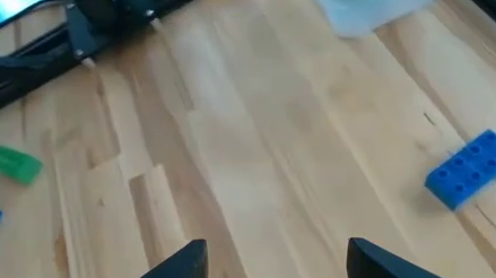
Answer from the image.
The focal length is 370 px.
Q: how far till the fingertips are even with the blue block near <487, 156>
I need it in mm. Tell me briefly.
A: That'd be 185mm.
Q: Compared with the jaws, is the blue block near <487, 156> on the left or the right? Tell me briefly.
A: Pretty sure it's right.
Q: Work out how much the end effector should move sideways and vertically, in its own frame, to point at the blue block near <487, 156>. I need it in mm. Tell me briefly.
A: Go 179mm to the right and 21mm down.
